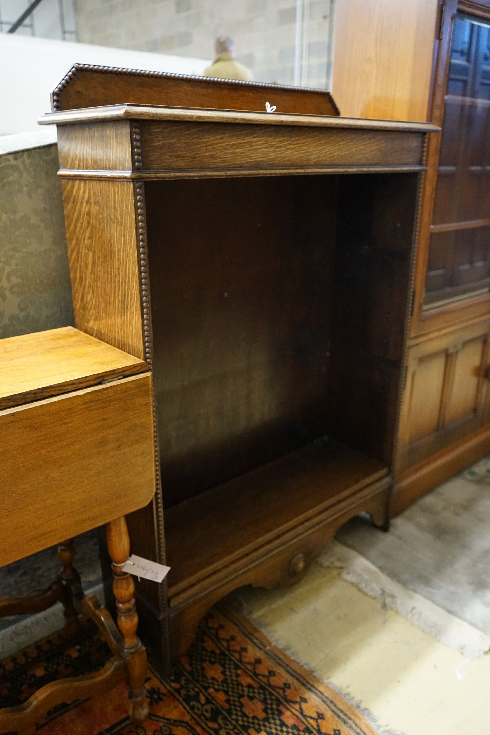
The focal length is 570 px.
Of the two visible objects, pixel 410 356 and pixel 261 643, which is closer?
pixel 261 643

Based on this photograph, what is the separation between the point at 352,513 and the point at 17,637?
3.51 ft

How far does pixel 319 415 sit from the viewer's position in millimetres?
2219

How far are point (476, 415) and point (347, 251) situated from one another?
103 centimetres

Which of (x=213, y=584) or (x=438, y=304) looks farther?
(x=438, y=304)

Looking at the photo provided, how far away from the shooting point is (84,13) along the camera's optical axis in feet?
19.1

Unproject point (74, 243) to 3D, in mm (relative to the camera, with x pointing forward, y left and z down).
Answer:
(1277, 385, -280)

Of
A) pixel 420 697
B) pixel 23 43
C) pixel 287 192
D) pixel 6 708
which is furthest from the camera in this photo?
pixel 23 43

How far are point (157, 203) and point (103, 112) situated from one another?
466 mm

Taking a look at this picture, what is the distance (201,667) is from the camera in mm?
1492

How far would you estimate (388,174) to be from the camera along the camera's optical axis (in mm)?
1802

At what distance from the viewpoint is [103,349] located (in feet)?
3.90

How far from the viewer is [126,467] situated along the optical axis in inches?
43.9

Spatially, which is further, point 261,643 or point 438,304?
point 438,304

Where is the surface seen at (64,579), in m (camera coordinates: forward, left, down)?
(1.47, 0.47, 0.55)

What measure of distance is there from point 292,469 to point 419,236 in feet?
2.97

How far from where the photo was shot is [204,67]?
3557mm

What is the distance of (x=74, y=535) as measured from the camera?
1.09 m

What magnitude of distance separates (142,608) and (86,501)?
56 centimetres

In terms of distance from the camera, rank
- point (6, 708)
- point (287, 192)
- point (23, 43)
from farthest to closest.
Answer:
point (23, 43)
point (287, 192)
point (6, 708)

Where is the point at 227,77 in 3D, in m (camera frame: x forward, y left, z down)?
(1.96, 0.06, -1.00)

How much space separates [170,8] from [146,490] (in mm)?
4527

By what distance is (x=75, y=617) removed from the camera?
1552 mm
